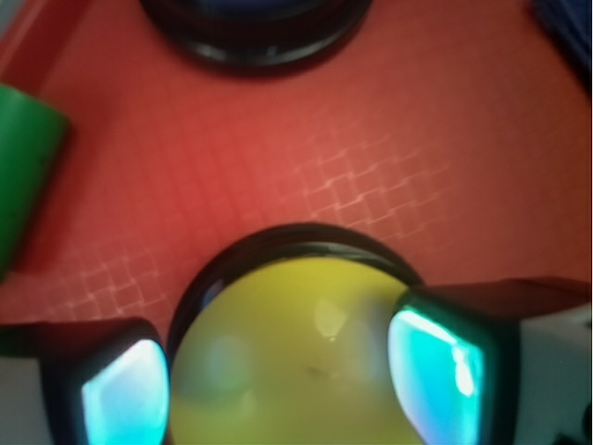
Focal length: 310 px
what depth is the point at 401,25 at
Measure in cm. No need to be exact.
That's 11 centimetres.
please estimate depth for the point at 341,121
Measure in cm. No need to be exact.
It's roughly 10 centimetres from the lens.
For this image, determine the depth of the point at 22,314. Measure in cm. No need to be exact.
The point at 22,314 sits about 10 centimetres away.
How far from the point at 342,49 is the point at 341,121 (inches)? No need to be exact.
It comes to 1 inch.
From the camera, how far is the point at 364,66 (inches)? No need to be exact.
Close to 4 inches.
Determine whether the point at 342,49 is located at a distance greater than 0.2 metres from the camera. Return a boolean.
false
